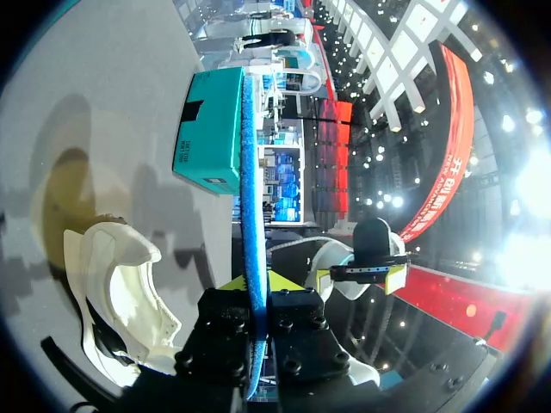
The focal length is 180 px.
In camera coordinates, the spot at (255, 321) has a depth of 2.9in.
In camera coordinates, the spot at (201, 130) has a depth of 14.3in.
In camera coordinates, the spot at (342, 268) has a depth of 10.7in.
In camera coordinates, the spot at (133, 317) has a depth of 6.2in.
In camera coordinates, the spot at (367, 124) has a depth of 214.8in.
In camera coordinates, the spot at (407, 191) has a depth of 155.3in.
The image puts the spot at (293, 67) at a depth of 187.0in.
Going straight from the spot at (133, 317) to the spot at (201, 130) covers 15.1in.
